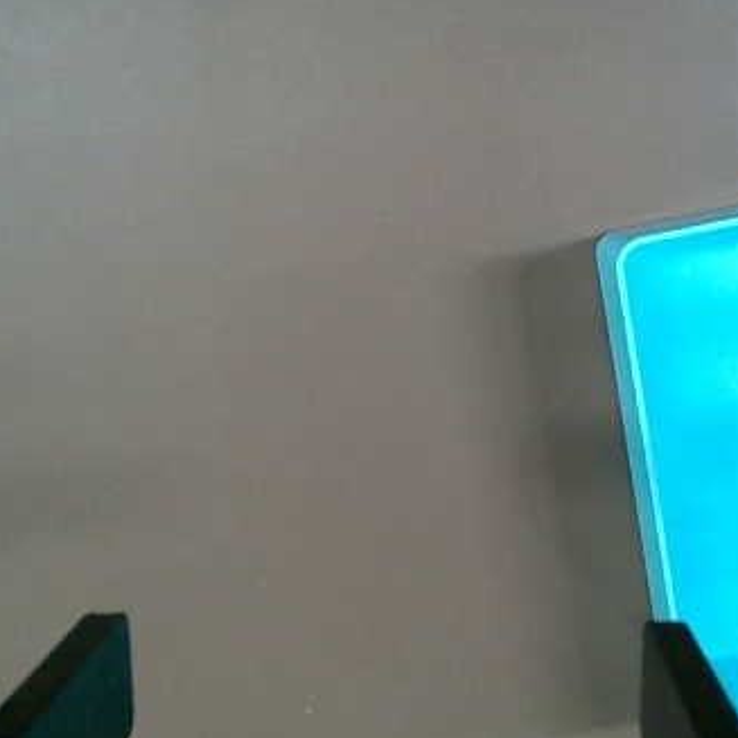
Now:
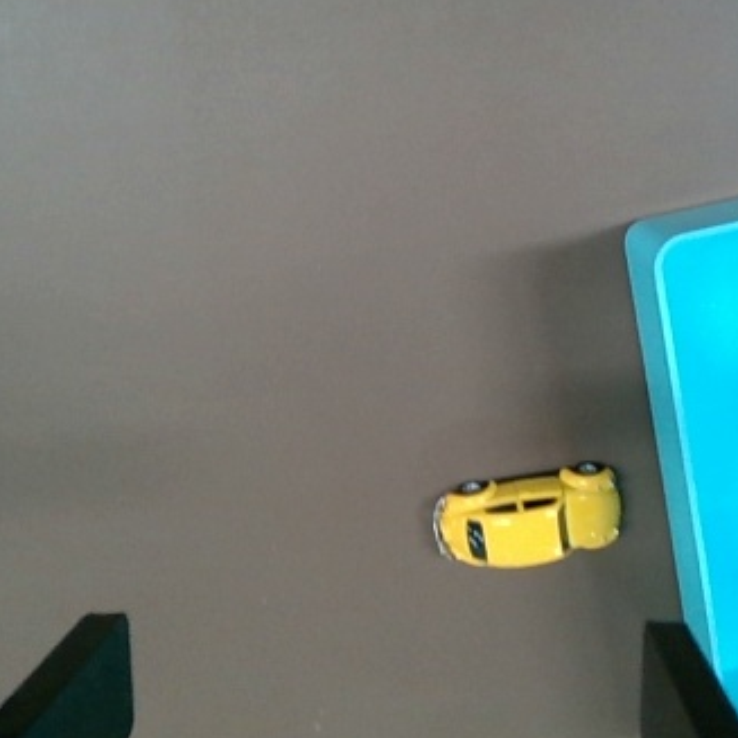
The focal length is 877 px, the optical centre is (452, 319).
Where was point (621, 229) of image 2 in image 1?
[596, 238]
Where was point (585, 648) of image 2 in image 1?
[561, 638]
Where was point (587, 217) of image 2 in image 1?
[565, 228]
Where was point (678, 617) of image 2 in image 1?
[657, 613]
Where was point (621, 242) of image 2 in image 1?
[595, 250]
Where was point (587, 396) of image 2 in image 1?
[564, 395]
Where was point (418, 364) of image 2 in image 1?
[408, 361]
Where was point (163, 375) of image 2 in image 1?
[172, 367]
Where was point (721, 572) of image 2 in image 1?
[689, 566]
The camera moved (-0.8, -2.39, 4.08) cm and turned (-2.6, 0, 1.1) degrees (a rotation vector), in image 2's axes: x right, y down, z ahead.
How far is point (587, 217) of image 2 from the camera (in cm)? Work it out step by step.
Same point in image 1: (565, 228)
Lens distortion: small
With the camera's turn undone = (565, 228) rotated by (2.6, 0, -1.1) degrees = (563, 185)
Disparity in y = 185 − 217 = -32 px
Pixels from centre = 185 − 319 = -134 px
Depth = (focal length × move down − pixels from centre × move ahead) ÷ disparity = (877 × (-2.39) − (-134) × 4.08) ÷ (-32) = (-2096.03 − (-546.72)) ÷ (-32) = -1549.31 ÷ (-32) = 48.4 cm
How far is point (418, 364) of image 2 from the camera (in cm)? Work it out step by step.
Same point in image 1: (408, 361)
Lens distortion: small
With the camera's turn undone = (408, 361) rotated by (2.6, 0, -1.1) degrees = (408, 322)
Disparity in y = 322 − 364 = -42 px
Pixels from centre = 322 − 319 = 3 px
Depth = (focal length × move down − pixels from centre × move ahead) ÷ disparity = (877 × (-2.39) − 3 × 4.08) ÷ (-42) = (-2096.03 − 12.24) ÷ (-42) = -2108.27 ÷ (-42) = 50.2 cm
